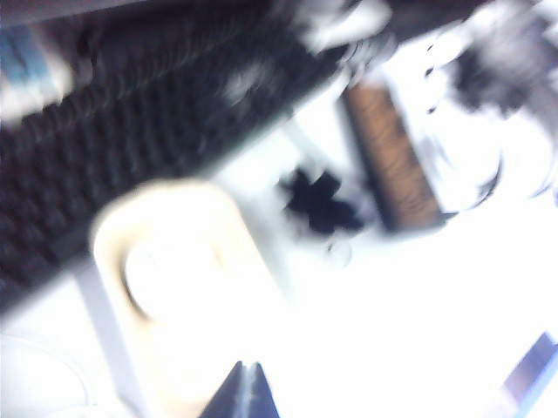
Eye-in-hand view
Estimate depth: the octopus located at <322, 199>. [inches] approximately 17.2 inches
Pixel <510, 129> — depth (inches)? approximately 22.6 inches
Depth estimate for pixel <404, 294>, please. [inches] approximately 16.4 inches
